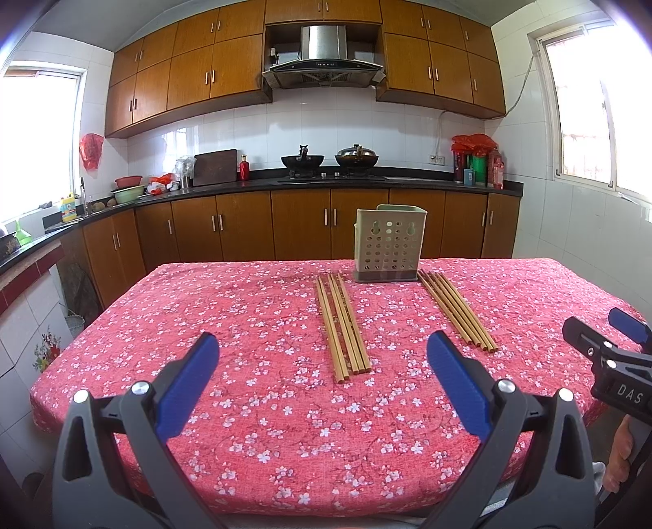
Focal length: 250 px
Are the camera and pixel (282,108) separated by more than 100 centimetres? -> Yes
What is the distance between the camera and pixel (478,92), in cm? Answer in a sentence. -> The distance from the camera to pixel (478,92) is 142 centimetres.
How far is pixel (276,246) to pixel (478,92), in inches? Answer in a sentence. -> The 3D distance between pixel (276,246) and pixel (478,92) comes to 83 inches.
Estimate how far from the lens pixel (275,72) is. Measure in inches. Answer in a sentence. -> Pixel (275,72) appears at a camera distance of 54 inches.
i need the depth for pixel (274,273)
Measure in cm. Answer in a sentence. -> In this image, the depth of pixel (274,273) is roughly 53 centimetres.
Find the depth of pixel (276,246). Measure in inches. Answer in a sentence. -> From where the picture was taken, pixel (276,246) is about 66 inches away.
